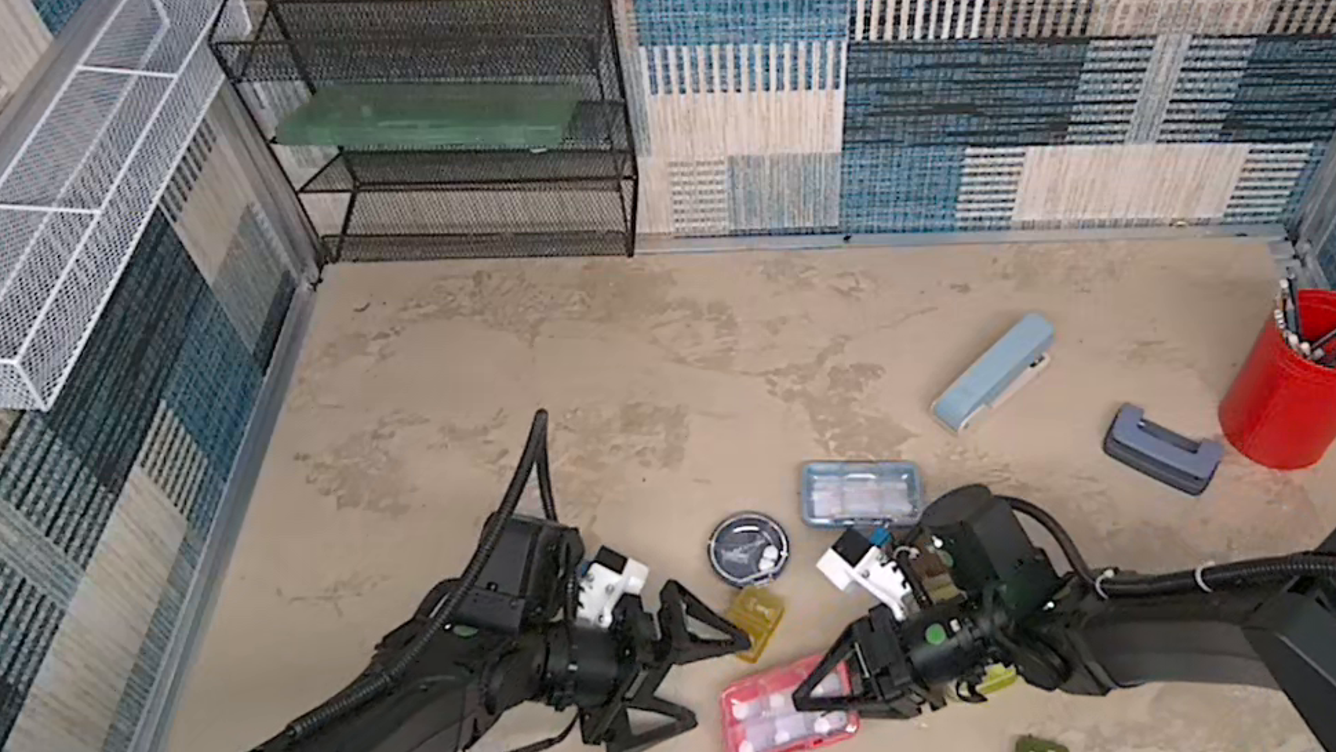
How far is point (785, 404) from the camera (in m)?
1.087
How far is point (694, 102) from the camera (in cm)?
113.2
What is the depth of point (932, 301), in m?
1.184
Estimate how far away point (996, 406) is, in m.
1.073
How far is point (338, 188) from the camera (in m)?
1.183
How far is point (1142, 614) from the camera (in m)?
0.625
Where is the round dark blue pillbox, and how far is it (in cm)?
(747, 549), 97.2 cm
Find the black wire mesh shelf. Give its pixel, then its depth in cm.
(450, 104), 110.0 cm
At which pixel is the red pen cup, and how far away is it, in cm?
(1317, 369), 91.7 cm
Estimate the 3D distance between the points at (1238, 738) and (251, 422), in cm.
102.1
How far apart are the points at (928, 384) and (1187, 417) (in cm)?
26.4
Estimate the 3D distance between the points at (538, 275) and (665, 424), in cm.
26.8
